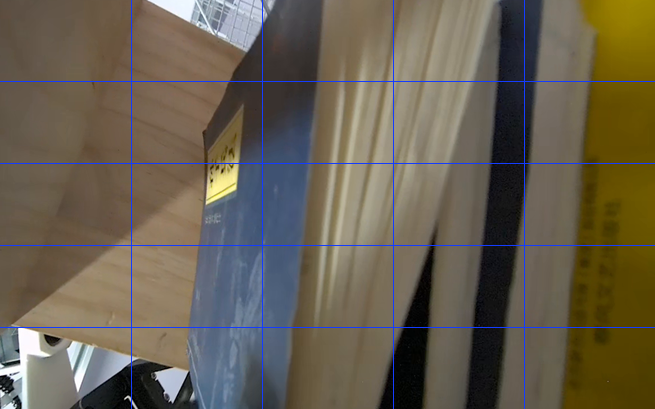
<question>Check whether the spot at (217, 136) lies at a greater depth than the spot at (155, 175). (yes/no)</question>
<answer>No</answer>
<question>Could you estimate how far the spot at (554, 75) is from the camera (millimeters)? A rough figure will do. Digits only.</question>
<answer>79</answer>
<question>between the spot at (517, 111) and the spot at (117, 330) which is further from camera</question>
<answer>spot at (117, 330)</answer>
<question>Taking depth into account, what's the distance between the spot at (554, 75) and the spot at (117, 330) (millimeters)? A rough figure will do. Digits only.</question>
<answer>230</answer>
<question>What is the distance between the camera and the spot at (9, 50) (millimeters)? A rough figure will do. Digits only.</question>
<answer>79</answer>
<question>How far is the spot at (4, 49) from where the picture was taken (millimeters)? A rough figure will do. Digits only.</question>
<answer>77</answer>
